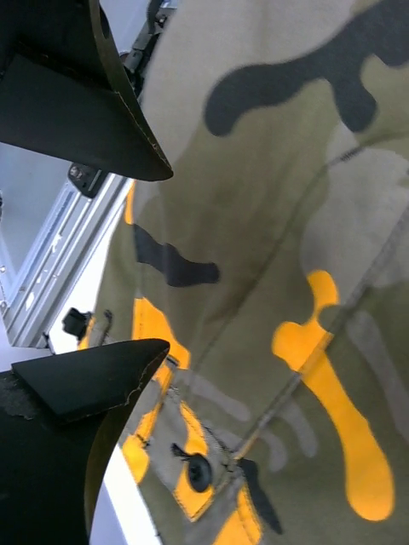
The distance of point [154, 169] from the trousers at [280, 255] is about 0.079 meters.
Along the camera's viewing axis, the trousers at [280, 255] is 0.173 meters out.
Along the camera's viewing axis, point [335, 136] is 0.162 meters out.
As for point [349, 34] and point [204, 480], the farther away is point [204, 480].
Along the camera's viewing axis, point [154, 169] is 0.131 meters out.
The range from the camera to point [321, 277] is 0.156 meters.
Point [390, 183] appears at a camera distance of 0.143 meters.
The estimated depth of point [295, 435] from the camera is 0.153 meters.
